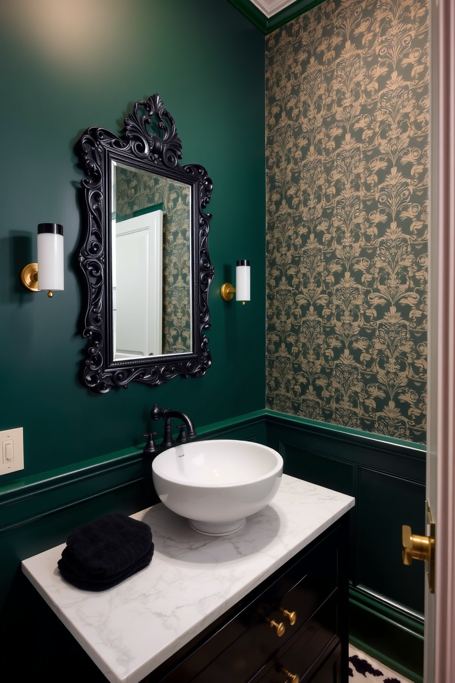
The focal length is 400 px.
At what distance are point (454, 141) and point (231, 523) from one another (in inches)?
44.7

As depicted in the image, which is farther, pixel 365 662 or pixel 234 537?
pixel 365 662

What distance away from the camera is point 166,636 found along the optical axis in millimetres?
853

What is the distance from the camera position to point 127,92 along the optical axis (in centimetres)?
146

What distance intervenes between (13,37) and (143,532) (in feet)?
4.84

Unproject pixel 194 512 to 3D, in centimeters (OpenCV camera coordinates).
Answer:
(-9, 48, 112)

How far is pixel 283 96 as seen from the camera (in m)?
2.02

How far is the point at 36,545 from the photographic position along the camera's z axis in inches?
46.8

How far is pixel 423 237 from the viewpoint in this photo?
1.56 m

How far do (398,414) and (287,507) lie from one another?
2.10 feet

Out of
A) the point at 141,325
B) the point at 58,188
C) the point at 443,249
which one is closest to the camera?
the point at 443,249

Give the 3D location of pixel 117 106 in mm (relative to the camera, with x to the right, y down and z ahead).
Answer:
(-393, -837, 1428)

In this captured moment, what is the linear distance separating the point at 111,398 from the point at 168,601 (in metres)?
0.70

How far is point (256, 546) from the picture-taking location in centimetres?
118

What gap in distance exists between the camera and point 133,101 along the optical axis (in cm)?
148

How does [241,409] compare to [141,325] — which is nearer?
[141,325]

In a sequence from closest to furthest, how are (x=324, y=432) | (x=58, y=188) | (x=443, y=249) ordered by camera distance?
(x=443, y=249) → (x=58, y=188) → (x=324, y=432)

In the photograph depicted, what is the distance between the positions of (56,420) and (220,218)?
1.13m

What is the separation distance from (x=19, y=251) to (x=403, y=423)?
1551mm

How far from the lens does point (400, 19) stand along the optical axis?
1584mm

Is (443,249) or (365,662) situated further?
(365,662)

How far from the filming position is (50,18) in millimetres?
1246

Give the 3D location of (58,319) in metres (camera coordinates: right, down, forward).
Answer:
(-0.54, -0.07, 1.29)
